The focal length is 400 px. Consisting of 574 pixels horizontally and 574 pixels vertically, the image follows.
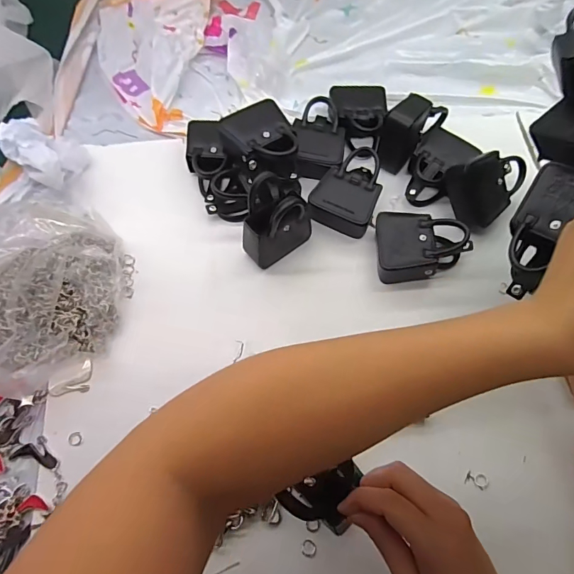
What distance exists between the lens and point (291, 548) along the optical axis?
0.342m

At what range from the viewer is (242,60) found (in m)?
0.612

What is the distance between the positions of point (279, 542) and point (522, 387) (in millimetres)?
283

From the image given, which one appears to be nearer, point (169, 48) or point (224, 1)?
point (169, 48)

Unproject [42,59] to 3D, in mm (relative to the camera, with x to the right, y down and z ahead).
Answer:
(-338, -313, 600)

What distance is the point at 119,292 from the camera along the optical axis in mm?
453

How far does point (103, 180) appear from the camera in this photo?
1.716ft

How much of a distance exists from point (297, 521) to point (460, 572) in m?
0.155

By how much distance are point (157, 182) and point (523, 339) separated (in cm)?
45.9

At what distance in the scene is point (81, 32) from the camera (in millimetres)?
649

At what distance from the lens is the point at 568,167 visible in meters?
0.322

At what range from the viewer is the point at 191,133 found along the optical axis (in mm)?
518

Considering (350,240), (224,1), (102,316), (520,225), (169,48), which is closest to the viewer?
(520,225)

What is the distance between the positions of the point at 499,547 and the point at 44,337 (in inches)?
18.97

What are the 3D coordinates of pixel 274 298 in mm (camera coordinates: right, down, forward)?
(-13, 14, 457)

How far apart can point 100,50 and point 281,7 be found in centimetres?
27.8

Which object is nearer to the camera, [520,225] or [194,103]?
[520,225]

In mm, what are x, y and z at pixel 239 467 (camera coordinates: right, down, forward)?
(-23, 90, 196)

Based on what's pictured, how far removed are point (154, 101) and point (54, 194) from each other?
18.4 centimetres

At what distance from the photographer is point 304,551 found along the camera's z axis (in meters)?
0.340

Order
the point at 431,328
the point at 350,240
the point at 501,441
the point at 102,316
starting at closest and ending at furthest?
the point at 431,328
the point at 501,441
the point at 102,316
the point at 350,240

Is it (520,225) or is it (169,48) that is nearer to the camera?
(520,225)

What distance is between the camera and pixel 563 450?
36.2cm
